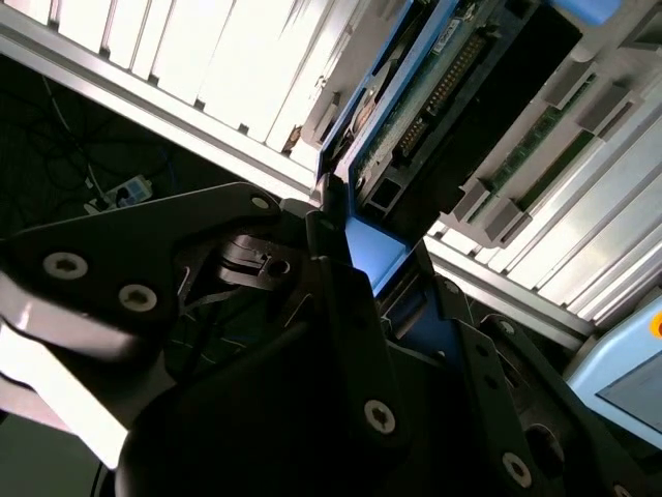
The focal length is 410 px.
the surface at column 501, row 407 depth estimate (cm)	8.1
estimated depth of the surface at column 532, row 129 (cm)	32.0
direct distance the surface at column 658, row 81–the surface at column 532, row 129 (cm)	9.7
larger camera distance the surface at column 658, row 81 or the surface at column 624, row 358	surface at column 624, row 358
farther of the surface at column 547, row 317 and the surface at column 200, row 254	surface at column 547, row 317
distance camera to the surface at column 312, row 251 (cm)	10.3
